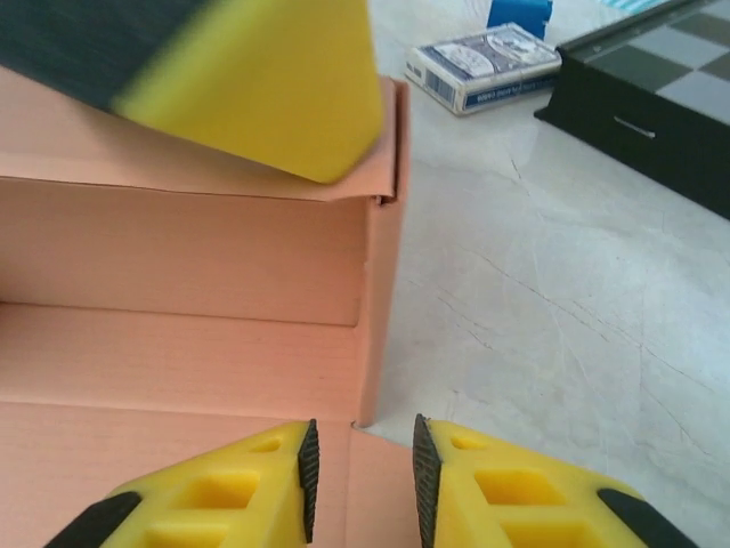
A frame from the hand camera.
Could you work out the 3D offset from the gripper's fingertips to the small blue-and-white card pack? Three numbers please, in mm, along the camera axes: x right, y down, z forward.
76, -163, 183
